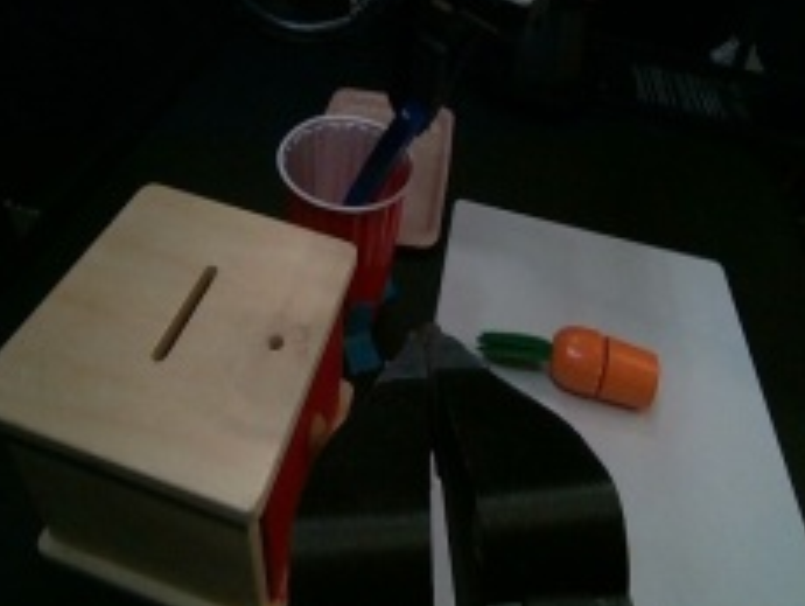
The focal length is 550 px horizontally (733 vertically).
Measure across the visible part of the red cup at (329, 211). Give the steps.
Real span: about 8.0 cm
Opposite edges: (288, 211), (400, 211)
Span in pixels = 400 - 288 = 112 px
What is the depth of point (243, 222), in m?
0.356
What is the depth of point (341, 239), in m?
0.389
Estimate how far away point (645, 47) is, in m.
0.898
